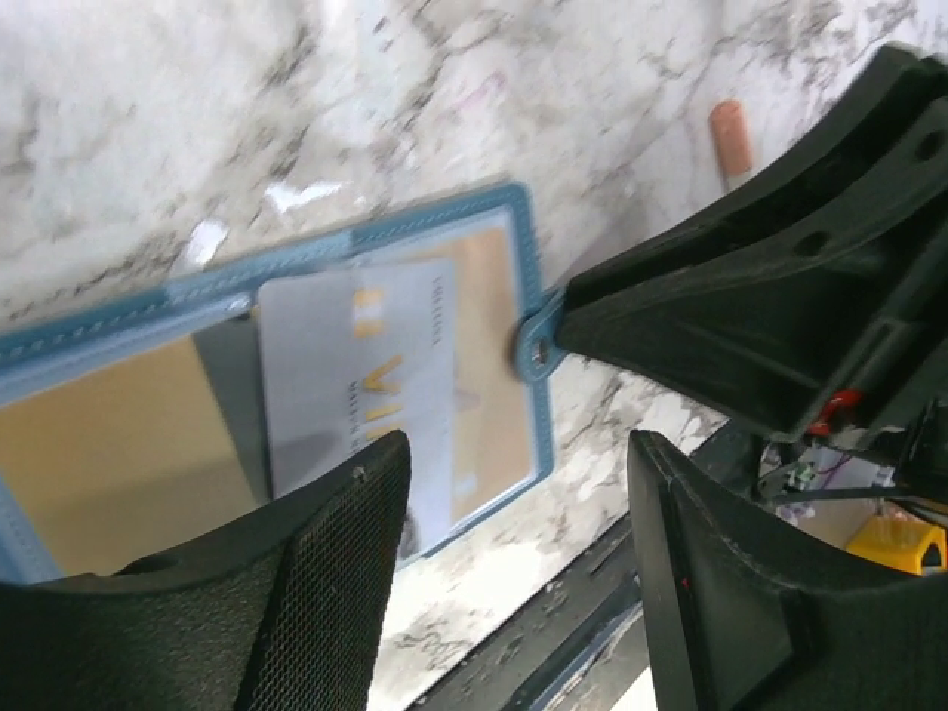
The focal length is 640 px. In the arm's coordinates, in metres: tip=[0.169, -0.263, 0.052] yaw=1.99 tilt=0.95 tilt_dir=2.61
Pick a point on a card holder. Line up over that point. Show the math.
Card holder: at (139, 362)
Going straight down, the gripper lands at: (393, 388)
Offset right in the picture ≈ -0.059 m
Offset up in the picture ≈ 0.025 m
Picture right, in the arm's axes = (cos(yaw), sin(yaw)) = (cos(1.99), sin(1.99)) = (-0.407, 0.913)
Picture up, in the arm's axes = (-sin(yaw), cos(yaw)) = (-0.913, -0.407)
Move = offset right · picture right + offset up · picture up = -0.059 · (-0.407, 0.913) + 0.025 · (-0.913, -0.407) = (0.001, -0.064) m
Target = tip + move = (0.169, -0.263) + (0.001, -0.064) = (0.170, -0.327) m
Distance to move = √(0.001² + (-0.064)²) = 0.064 m
Lined up already (within 0.02 m)? 0.064 ≥ 0.02, so no
